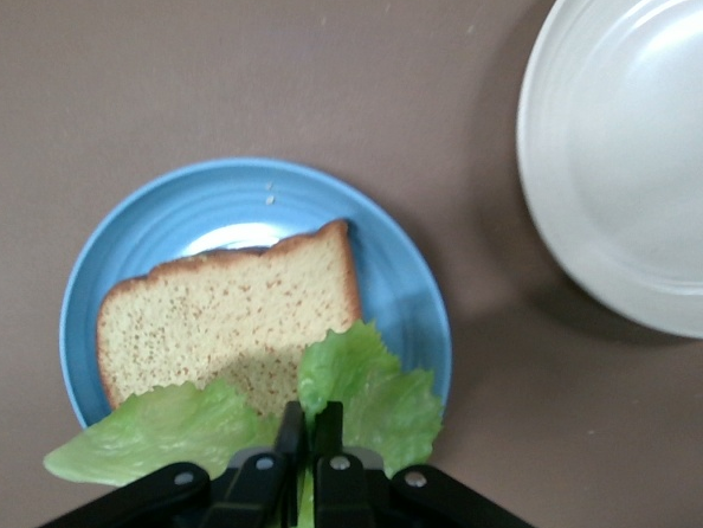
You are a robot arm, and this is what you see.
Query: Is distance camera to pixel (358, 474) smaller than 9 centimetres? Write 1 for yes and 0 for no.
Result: 0
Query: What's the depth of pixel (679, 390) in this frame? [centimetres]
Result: Maybe 24.9 centimetres.
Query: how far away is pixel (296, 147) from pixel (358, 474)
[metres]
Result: About 0.172 metres, straight-line.
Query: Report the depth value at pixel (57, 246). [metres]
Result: Close to 0.256 metres.
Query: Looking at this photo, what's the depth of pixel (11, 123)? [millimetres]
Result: About 246 millimetres.
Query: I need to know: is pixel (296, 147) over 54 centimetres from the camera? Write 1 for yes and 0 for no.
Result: 0
